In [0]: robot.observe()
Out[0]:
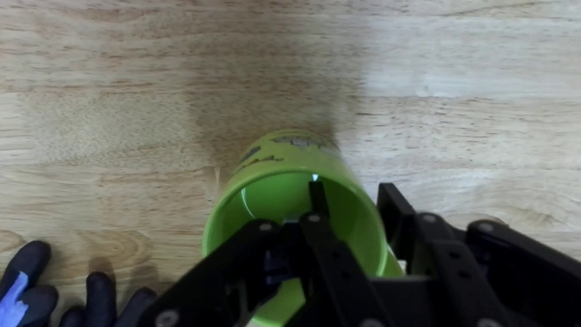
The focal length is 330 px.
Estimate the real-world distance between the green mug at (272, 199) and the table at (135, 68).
12.7 cm
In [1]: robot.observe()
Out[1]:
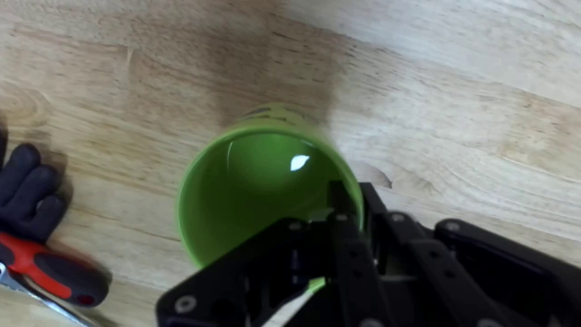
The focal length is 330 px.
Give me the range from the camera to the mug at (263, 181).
23.7 cm
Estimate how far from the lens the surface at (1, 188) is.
25.8 cm
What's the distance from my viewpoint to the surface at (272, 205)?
23.5 cm
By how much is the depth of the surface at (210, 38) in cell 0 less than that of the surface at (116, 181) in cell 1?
6.2 cm
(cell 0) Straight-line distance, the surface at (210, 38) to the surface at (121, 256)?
17.7 cm
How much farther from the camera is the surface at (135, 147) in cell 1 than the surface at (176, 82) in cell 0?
4.6 cm
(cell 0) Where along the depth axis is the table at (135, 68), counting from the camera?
21.8 cm
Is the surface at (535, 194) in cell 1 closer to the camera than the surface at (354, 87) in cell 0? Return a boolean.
false
